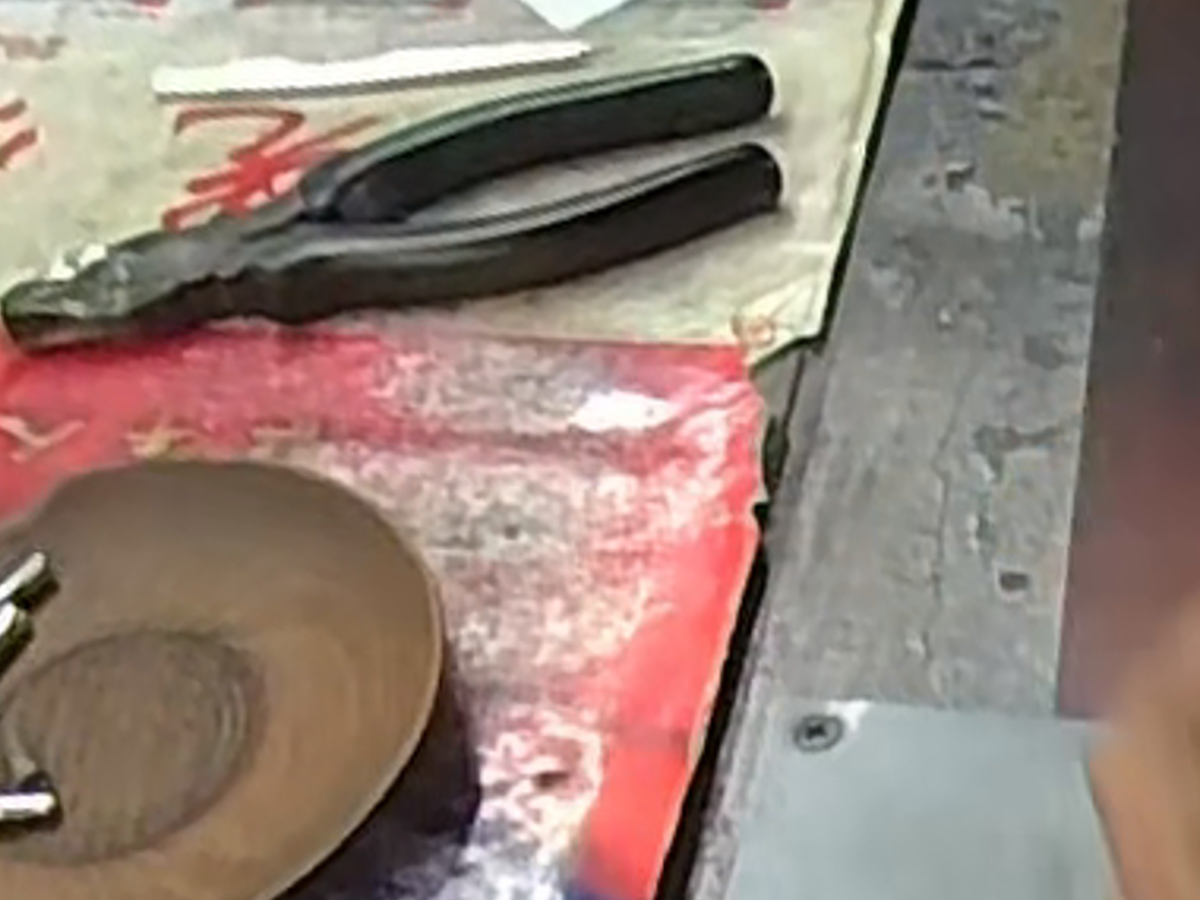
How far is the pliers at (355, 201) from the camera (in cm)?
43.7
